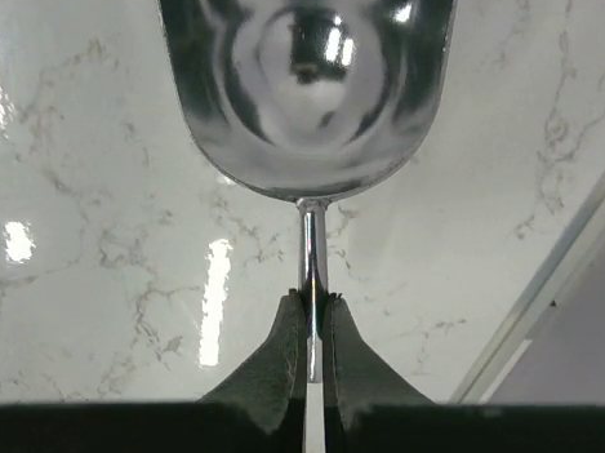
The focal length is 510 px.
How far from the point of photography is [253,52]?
103 mm

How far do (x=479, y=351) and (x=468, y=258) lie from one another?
68 millimetres

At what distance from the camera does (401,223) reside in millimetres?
187

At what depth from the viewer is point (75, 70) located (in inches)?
5.60

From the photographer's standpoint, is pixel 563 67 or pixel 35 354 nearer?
pixel 563 67

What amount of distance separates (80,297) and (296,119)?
0.429 feet

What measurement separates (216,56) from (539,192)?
13.3cm

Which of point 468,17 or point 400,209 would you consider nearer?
point 468,17

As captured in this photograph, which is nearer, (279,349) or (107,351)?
(279,349)

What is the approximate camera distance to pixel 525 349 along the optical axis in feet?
0.897

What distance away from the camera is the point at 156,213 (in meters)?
0.175

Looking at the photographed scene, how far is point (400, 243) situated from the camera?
0.193m

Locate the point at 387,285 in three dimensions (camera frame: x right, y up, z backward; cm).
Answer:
(3.5, -2.5, -20.7)

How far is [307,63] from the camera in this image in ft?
0.346

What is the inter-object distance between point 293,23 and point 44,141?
0.309 feet

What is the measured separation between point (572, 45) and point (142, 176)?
0.139 m

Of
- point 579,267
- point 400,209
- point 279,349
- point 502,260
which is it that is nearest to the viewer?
point 279,349

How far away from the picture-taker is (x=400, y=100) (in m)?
0.112

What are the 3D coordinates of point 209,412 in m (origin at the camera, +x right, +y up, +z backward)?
(-0.006, -0.013, -0.034)

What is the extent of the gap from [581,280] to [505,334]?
0.147 feet

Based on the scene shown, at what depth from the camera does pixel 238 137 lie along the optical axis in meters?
0.113

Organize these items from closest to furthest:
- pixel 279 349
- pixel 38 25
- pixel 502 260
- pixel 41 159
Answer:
pixel 279 349 → pixel 38 25 → pixel 41 159 → pixel 502 260

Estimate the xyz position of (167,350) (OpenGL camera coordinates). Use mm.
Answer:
(-59, -54, -222)
